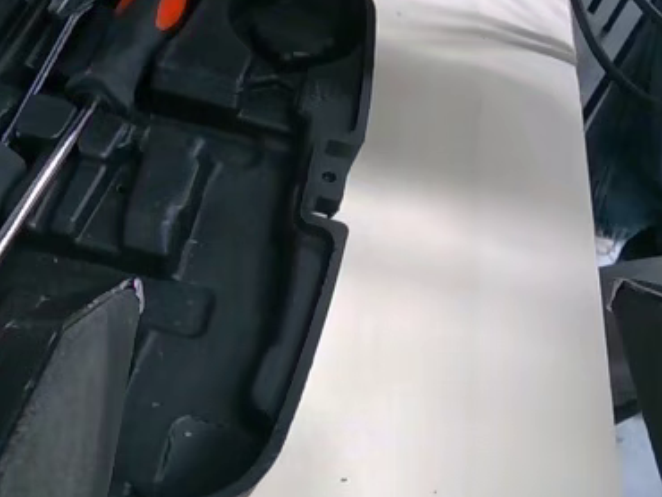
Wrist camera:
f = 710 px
**Where along the depth axis is point [45, 147], counting from the camera (cm)? Roughly is fine. Spell it out.**
twenty-four centimetres

**How far back from the lens is point [510, 428] (cm)? Roughly is fine. Spell it out.**
twenty-three centimetres

**I need to know which is nearer the camera, point [312, 83] or point [328, 204].**
point [328, 204]

**Which is further into the scene, point [399, 454] or point [390, 67]?**
point [390, 67]

**How far away from the viewer does point [312, 127] sit (cm)? Roughly is fine. Spell it out.**
twenty-six centimetres

**I'm wondering how far point [390, 67] is from point [312, 83]. Use cm. Roughly is fine. Spell it out.**
six centimetres

